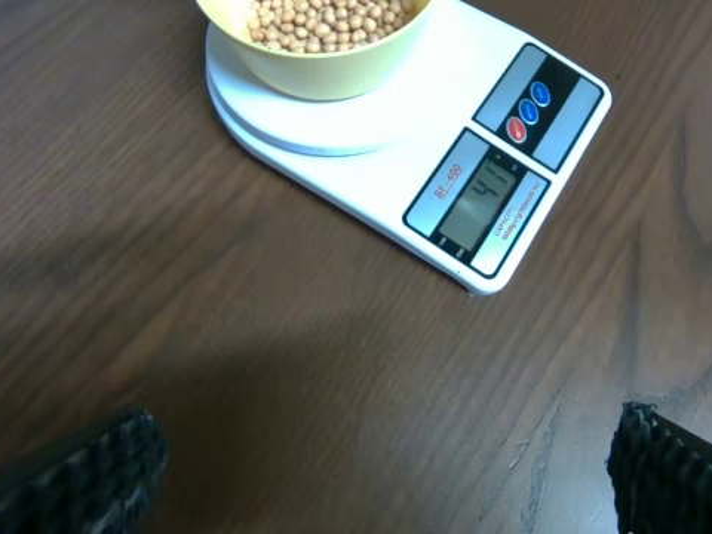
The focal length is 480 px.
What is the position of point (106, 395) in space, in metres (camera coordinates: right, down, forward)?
(-0.120, 0.062, 0.239)

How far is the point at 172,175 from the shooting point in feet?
0.92

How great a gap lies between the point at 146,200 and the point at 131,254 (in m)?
0.03

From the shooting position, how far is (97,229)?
0.890ft

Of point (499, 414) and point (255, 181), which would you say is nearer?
point (499, 414)

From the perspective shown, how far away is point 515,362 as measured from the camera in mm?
233

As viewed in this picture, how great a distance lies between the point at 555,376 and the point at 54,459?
0.21 m

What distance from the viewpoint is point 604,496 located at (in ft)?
0.69

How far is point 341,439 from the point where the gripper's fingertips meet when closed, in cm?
13.9

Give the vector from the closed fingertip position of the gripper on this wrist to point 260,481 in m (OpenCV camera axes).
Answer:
(-0.049, 0.064, 0.127)

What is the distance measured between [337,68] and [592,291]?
0.553ft

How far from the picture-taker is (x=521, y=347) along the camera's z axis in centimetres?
23.6

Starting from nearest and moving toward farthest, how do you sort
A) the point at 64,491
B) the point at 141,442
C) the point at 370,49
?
the point at 64,491, the point at 141,442, the point at 370,49

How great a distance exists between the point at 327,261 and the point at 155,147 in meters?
0.12

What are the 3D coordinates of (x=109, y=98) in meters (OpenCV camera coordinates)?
(-0.149, -0.102, 0.302)

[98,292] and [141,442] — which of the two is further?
[98,292]

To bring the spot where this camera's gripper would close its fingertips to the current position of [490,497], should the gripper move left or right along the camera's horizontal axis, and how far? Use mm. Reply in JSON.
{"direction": "right", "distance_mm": 55}

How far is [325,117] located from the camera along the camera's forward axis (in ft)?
0.81

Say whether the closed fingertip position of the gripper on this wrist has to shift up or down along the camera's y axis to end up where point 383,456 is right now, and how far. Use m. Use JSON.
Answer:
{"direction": "down", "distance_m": 0.054}

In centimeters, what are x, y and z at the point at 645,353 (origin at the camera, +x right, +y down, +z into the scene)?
(14.6, 4.4, 23.1)

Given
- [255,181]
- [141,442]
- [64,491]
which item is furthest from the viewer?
[255,181]

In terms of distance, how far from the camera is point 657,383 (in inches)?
8.89

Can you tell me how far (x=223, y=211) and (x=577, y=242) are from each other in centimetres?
19.5

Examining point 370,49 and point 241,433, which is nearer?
point 370,49

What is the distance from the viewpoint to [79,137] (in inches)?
11.54

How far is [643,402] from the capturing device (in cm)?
22.3
